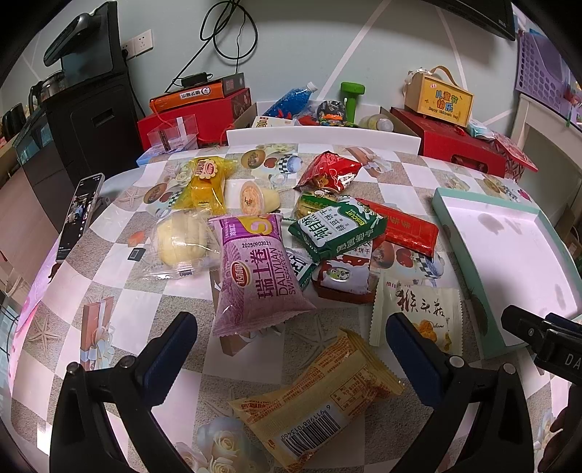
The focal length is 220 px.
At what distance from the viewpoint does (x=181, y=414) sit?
122mm

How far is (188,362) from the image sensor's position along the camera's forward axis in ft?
0.496

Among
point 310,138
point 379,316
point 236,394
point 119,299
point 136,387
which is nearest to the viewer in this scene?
point 136,387

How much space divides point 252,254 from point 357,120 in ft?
2.194

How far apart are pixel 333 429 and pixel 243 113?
2.076ft

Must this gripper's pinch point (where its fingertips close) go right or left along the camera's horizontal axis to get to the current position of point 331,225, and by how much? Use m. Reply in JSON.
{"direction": "right", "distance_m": 0.035}

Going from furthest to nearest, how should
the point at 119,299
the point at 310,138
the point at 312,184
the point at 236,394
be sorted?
the point at 310,138 > the point at 312,184 > the point at 119,299 > the point at 236,394

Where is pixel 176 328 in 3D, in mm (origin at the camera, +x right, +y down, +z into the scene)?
(-51, 34, 86)

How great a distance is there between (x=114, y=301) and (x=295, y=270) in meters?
0.201

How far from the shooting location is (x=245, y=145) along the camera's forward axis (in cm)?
37.1

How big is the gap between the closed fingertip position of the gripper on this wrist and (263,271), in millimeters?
28

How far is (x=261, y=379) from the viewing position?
145mm

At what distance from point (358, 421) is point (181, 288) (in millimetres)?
192

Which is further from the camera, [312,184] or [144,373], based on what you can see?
[312,184]

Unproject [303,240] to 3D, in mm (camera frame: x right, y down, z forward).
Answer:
(12, -9, 197)

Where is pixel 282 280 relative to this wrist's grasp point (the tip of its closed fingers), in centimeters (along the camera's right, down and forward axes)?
(-0.4, -1.7, 0.4)

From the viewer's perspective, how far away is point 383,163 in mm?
333

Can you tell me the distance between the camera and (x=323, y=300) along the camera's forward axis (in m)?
0.187

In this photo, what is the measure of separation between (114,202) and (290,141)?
339mm

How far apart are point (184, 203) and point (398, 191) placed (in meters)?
0.293

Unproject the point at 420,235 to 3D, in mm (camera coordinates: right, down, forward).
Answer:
(146, -17, 218)

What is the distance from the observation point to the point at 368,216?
0.179 metres

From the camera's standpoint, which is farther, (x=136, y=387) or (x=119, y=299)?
(x=119, y=299)

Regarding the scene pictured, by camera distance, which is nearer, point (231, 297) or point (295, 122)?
point (231, 297)

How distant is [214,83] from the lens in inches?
16.30

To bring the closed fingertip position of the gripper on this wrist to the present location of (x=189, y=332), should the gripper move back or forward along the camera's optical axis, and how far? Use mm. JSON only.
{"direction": "back", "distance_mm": 35}

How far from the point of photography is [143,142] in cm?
49.8
